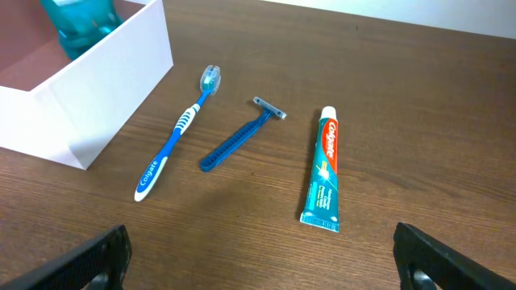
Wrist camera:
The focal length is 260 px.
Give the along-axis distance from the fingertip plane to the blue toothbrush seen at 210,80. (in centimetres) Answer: About 25.8 cm, forward only.
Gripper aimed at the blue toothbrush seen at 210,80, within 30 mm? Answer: No.
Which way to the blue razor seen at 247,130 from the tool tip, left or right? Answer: My answer: left.
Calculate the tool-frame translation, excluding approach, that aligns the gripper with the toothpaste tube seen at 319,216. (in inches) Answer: You'd move 2.2 in right and 3.2 in down.
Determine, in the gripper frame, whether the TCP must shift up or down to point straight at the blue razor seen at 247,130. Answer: It's down in the gripper's frame.
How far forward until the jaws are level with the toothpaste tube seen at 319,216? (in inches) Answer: Approximately 4.4 in.
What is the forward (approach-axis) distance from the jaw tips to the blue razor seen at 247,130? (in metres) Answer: Something like 0.203 m.
